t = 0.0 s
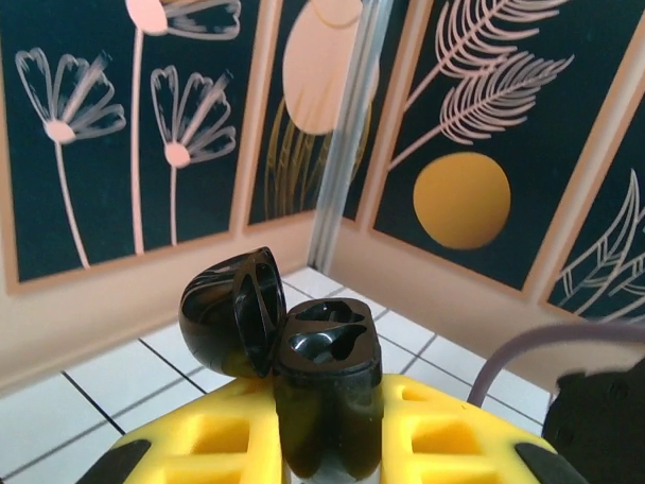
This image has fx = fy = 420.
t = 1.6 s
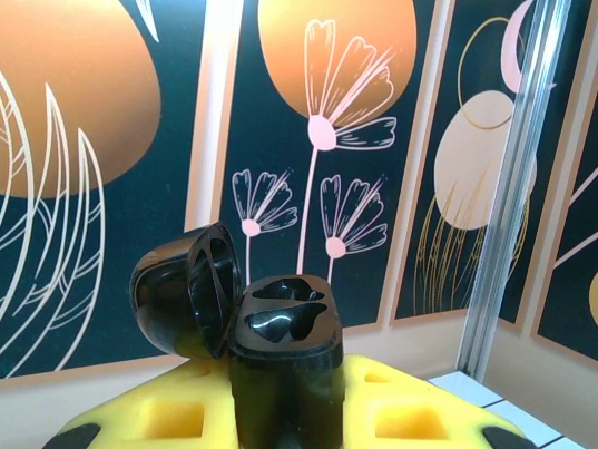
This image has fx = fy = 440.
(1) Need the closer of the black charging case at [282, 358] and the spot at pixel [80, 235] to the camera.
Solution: The black charging case at [282, 358]
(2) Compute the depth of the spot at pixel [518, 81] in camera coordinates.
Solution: 80.9cm
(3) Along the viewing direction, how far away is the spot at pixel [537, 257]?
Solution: 82.0cm
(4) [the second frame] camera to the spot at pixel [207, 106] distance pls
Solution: 50.3cm
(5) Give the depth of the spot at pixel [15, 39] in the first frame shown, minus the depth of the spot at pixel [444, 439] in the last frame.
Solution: 30.7cm
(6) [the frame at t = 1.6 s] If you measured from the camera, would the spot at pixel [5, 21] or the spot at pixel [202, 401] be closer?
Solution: The spot at pixel [202, 401]
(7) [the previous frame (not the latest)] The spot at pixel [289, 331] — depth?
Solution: 8.5cm
